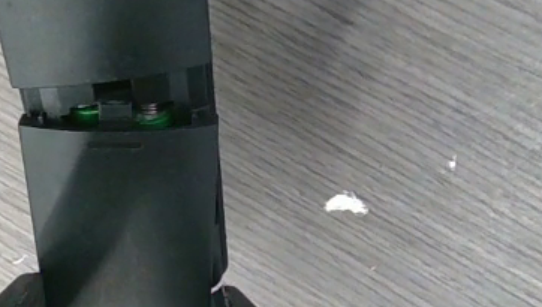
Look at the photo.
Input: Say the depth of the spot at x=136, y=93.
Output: Around 0.118 meters.
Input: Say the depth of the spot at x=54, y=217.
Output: Around 0.124 meters.
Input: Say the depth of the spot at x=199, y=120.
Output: Around 0.123 meters.
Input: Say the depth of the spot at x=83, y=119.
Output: Around 0.119 meters.
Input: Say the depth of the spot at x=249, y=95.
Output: Around 0.170 meters.
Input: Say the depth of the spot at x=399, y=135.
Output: Around 0.168 meters.
